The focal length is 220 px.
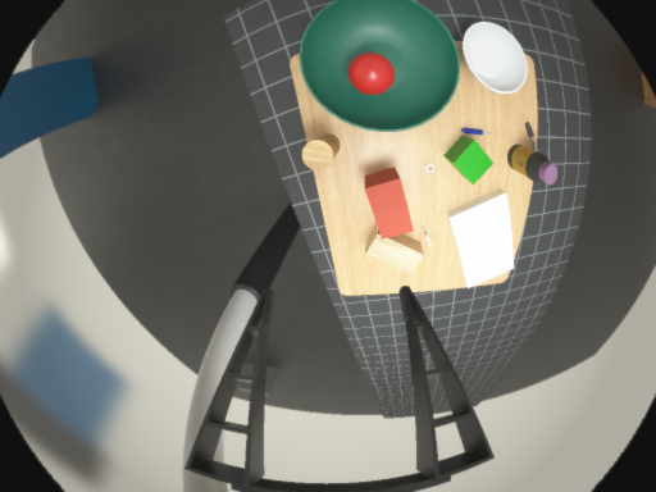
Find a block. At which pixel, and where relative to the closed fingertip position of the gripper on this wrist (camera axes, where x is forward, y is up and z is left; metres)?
(388, 203), offset (0.153, 0.087, -0.077)

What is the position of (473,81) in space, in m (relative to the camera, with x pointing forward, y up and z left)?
(0.217, 0.243, -0.215)

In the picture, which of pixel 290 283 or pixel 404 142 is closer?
pixel 404 142

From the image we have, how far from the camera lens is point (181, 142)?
3.387 feet

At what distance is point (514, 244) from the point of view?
1.149ft

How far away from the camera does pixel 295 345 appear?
6.630 feet

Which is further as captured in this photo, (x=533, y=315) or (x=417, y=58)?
(x=533, y=315)

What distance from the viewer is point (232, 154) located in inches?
41.35

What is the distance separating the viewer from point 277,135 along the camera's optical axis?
32.0cm

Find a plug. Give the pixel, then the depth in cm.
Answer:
[474, 131], 25.4 cm

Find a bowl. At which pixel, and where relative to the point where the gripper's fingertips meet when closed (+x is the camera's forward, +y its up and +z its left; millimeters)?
[392, 37], offset (65, 315, -83)

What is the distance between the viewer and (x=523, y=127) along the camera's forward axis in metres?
0.230

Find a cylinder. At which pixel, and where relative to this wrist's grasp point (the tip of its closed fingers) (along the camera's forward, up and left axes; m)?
(320, 151), offset (0.111, 0.140, 0.014)

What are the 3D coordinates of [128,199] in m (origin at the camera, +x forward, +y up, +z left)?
(1.336, 0.397, 1.689)

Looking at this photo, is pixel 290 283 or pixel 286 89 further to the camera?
pixel 290 283

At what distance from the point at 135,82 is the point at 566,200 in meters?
2.091

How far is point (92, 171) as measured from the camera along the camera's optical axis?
121.8 centimetres

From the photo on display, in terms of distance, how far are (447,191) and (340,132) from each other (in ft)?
0.649

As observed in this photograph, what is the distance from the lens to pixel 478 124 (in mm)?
254

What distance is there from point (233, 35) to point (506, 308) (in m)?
0.842

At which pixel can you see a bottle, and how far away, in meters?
(532,164), 0.207 meters

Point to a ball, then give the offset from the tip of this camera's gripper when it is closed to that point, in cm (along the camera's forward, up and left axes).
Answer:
[372, 73], offset (6.1, 22.6, -4.5)

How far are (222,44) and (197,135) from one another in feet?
1.731
